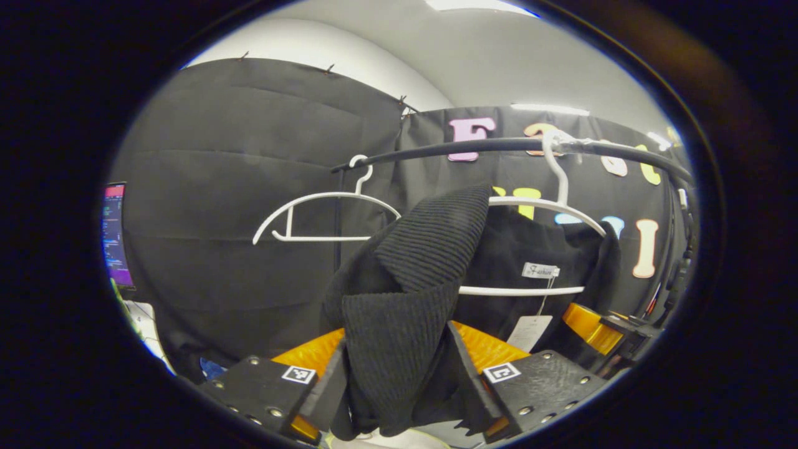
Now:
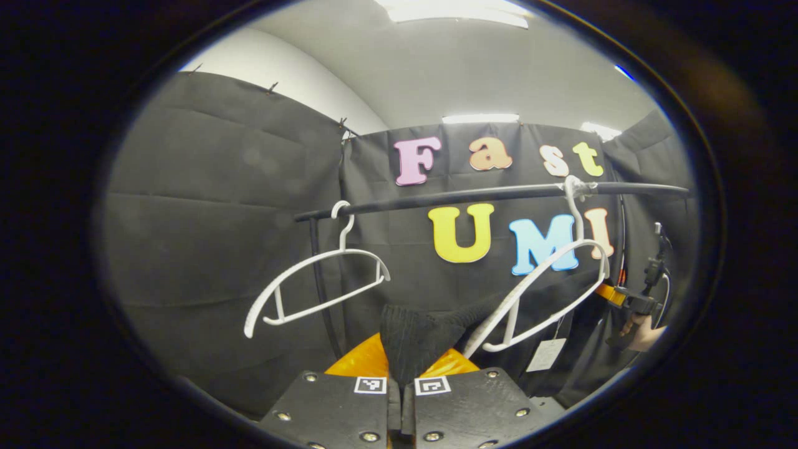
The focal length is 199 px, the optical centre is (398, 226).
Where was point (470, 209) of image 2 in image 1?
[516, 192]
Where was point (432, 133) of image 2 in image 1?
[488, 114]
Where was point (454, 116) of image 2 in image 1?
[521, 105]
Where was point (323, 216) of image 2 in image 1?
[347, 167]
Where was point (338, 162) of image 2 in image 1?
[396, 134]
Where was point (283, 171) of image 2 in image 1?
[340, 138]
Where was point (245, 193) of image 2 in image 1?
[302, 154]
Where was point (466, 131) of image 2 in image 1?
[522, 116]
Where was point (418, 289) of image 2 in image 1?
hidden
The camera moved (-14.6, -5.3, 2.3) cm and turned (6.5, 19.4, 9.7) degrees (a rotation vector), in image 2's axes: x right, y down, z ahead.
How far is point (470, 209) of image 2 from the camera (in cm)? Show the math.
In image 1: (516, 192)
Lens distortion: too large to triangulate
Depth ~ 96.7 cm
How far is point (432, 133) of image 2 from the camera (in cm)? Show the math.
In image 1: (488, 114)
Lens distortion: too large to triangulate
Depth ~ 110.3 cm
